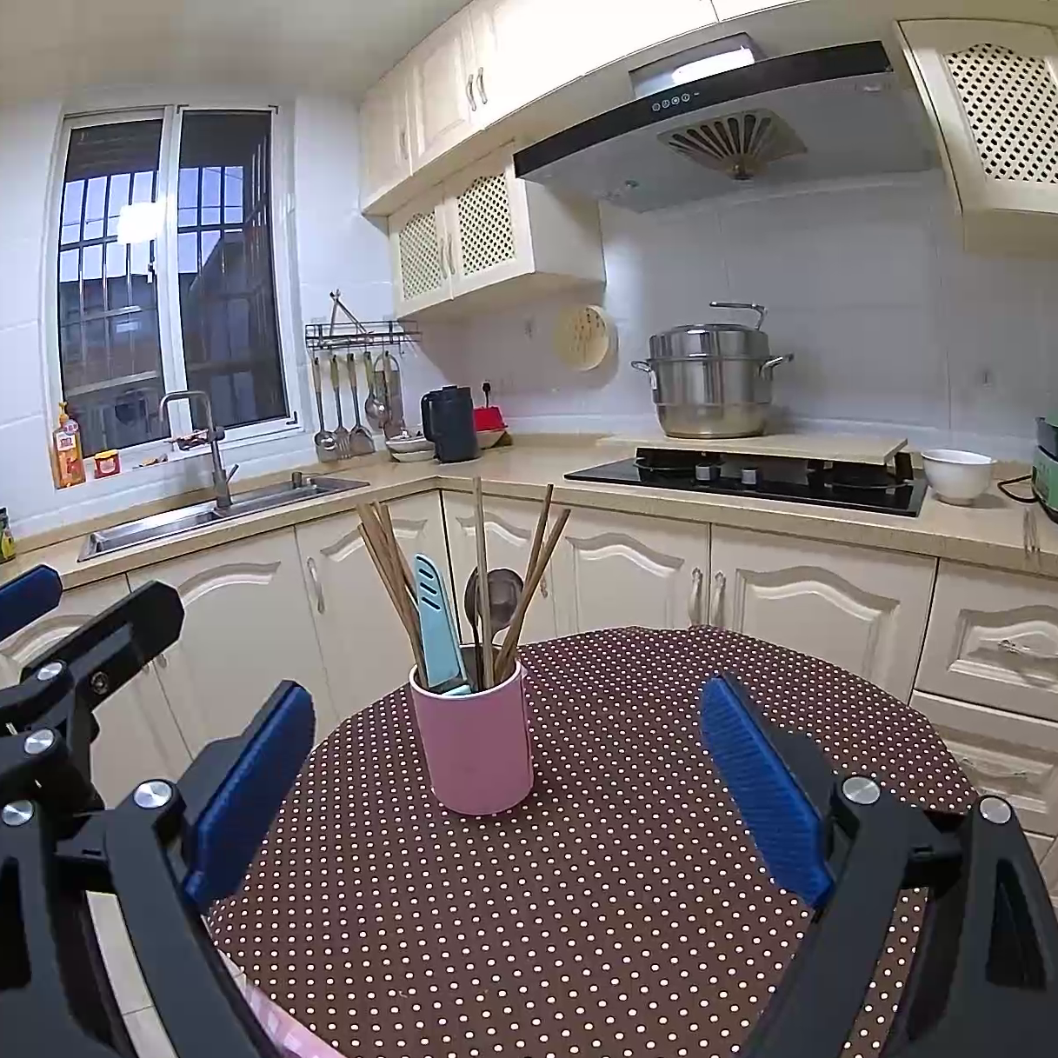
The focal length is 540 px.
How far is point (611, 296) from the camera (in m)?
1.55
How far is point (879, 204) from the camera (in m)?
0.86
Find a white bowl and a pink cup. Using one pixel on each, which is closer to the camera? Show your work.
White bowl: pixel (961, 476), depth ≈ 65.9 cm
Pink cup: pixel (477, 751), depth ≈ 34.9 cm
Comparison: 34.9 < 65.9
Answer: pink cup
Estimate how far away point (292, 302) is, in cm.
167.0
